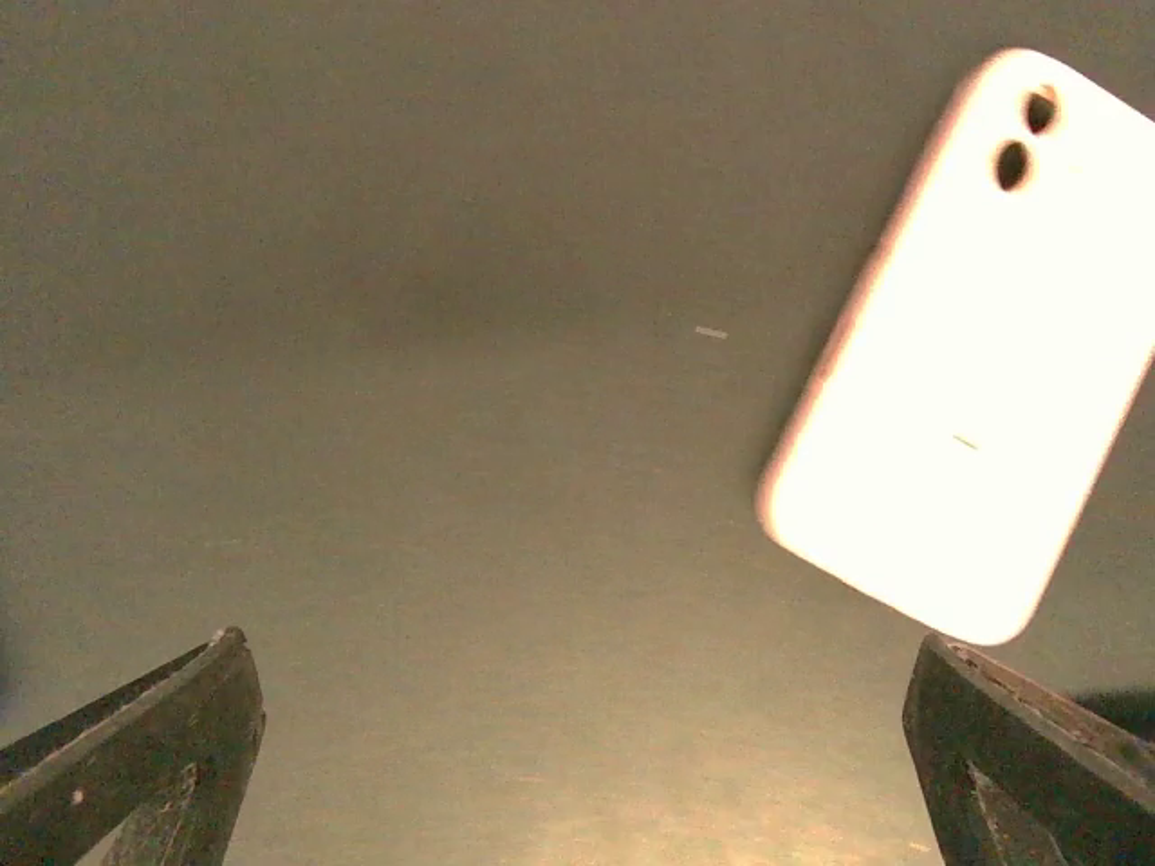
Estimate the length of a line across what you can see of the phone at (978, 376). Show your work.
True span ≈ 15.0 cm
Opposite edges: (873, 595), (1113, 96)
Span in pixels = √((1113 − 873)² + (595 − 96)²) = 554 px
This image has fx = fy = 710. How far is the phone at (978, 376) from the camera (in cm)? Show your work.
Distance from the camera = focal length × true span / span in pixels = 710 × 15.0 / 554 = 19.2 cm
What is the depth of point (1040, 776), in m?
0.069
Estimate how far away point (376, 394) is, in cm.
17.6
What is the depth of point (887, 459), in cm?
18.2
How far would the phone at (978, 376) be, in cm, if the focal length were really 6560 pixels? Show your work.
Distance from the camera = focal length × true span / span in pixels = 6560 × 15.0 / 554 = 177.6 cm
